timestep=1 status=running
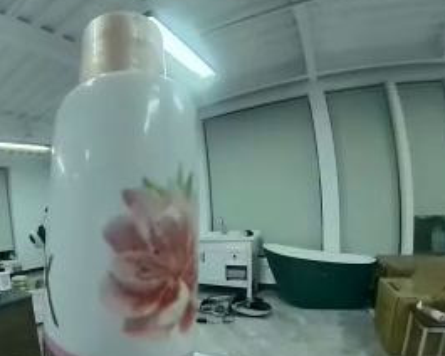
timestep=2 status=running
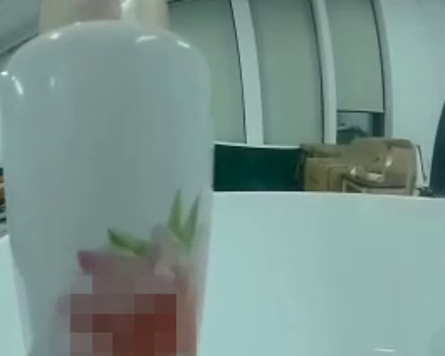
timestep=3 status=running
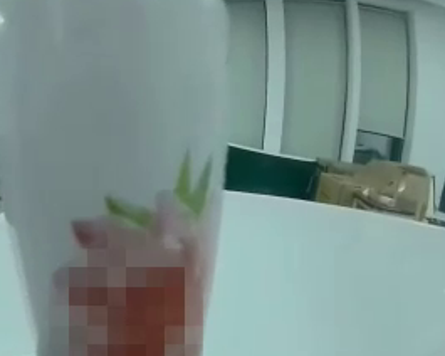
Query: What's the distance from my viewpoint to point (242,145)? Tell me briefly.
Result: In this image, the depth of point (242,145) is roughly 3.65 m.
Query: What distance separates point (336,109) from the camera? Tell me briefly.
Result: From the lens, point (336,109) is about 3.41 m away.
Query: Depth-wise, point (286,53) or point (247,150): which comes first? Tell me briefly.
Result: Of point (286,53) and point (247,150), the lower depth value goes to point (247,150).
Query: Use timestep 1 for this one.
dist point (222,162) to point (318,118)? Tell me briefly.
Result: Between point (222,162) and point (318,118), the distance is 1.44 m.
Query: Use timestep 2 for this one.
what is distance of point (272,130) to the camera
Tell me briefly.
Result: Seen from the camera, point (272,130) lies at a depth of 3.54 m.
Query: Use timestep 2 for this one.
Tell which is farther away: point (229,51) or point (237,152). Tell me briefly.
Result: Between point (237,152) and point (229,51), the one that lies farther from the camera is point (229,51).
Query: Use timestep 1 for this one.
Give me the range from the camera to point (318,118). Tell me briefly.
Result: In camera coordinates, point (318,118) has a depth of 3.58 m.
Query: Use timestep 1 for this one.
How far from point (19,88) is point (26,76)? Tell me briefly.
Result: distance from point (26,76) to point (19,88) is roughly 0.30 m
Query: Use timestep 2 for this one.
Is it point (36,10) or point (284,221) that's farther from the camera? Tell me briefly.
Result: Between point (36,10) and point (284,221), the more distant from the lens is point (36,10).
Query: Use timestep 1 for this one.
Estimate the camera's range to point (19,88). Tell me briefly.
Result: The depth of point (19,88) is 2.49 m.
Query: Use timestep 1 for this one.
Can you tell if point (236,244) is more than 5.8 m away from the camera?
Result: no
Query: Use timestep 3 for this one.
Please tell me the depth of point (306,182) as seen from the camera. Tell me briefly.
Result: The distance between the lens and point (306,182) is 3.06 m.
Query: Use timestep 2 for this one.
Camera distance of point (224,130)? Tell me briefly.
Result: The z-distance from the camera to point (224,130) is 3.60 m.
